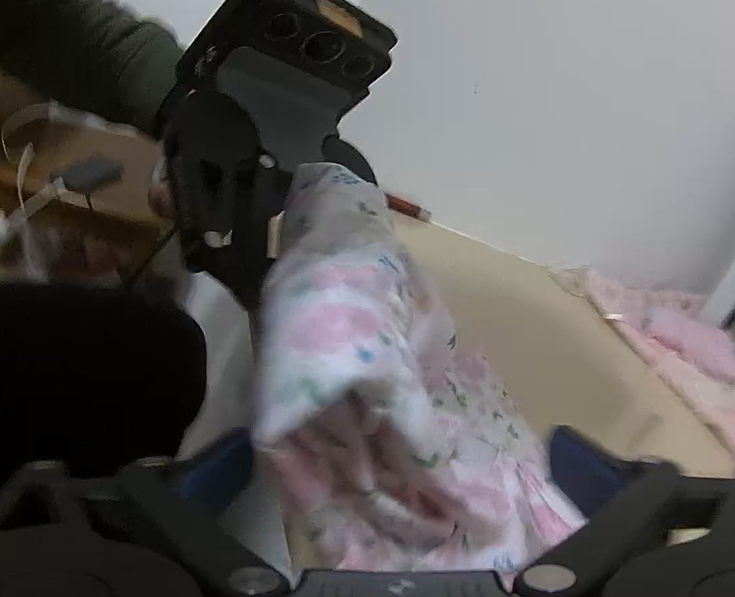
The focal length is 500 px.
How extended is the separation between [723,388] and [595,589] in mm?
609

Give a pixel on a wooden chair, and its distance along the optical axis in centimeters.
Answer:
(41,161), 77.0 centimeters

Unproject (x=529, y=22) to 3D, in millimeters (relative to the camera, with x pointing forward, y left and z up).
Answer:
(501, -181, 320)

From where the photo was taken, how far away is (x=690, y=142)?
2.140 ft

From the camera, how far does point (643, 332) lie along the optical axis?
0.593 m

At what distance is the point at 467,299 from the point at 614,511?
0.360 m

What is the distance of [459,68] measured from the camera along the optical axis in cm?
51.9

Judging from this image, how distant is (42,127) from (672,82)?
113.9 cm

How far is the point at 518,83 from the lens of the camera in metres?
0.544

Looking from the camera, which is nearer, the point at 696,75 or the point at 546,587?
the point at 546,587

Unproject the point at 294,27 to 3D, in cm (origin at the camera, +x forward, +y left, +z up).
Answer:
(21.1, 3.6, 12.6)

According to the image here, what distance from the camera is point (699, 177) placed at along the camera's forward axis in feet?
2.288

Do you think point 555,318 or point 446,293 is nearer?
point 446,293

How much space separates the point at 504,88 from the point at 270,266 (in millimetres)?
474

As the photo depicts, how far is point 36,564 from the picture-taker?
0.165ft

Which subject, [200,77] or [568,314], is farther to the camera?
[568,314]

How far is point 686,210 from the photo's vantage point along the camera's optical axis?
2.404 ft

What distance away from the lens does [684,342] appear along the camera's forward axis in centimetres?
58.0
